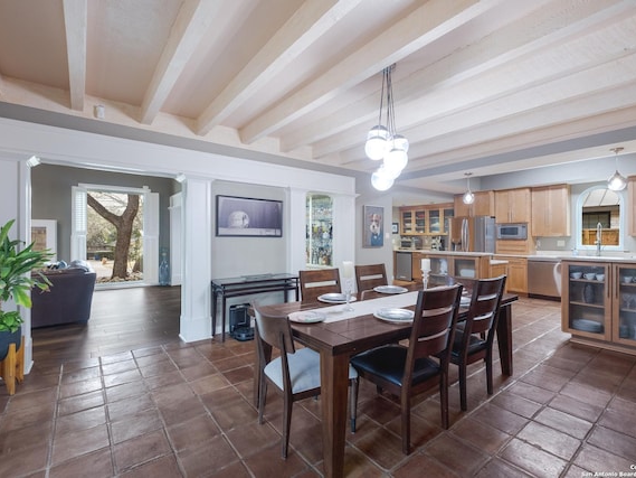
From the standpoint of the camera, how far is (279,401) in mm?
2396

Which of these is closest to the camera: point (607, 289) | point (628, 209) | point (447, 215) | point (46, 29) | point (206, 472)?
point (206, 472)

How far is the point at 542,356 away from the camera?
325cm

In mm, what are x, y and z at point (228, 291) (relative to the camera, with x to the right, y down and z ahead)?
(-1040, 613, 3666)

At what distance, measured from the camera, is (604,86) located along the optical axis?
245 cm

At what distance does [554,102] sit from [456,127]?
2.86ft

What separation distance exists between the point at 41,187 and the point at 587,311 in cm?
937

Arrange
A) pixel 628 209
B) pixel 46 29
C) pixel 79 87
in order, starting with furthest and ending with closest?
pixel 628 209, pixel 79 87, pixel 46 29

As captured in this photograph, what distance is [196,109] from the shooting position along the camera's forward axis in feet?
11.1

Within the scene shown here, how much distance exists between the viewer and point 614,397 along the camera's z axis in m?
2.40

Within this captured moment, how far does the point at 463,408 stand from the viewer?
224 centimetres

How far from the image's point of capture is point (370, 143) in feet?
7.75

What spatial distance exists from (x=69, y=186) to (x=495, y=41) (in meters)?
7.89

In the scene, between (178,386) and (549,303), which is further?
(549,303)

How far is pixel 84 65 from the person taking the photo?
2.24 m

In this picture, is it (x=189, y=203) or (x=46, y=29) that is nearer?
(x=46, y=29)

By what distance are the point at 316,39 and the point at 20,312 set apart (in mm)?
3396

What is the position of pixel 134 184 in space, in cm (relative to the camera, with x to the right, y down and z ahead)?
(-428, -128, 738)

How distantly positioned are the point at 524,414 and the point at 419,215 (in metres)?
6.79

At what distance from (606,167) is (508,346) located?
14.6 feet

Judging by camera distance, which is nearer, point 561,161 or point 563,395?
point 563,395

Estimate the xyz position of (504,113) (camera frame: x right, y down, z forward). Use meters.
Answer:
(1.80, -1.20, 3.02)

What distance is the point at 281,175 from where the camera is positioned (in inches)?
173
